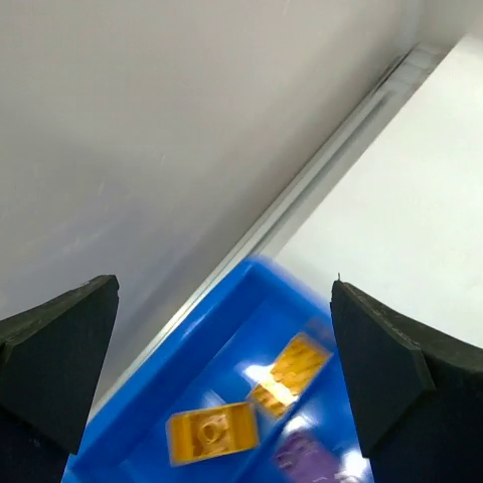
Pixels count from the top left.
Let me know the length of the yellow lego at (222, 430). I need it in centimetres. Number only. 6.3
What's the 3D distance the blue tray at (207, 364) to the yellow lego at (222, 430) in centimetres? Number only. 6.6
Pick the farther one: the purple lego at (303, 458) or the blue tray at (207, 364). blue tray
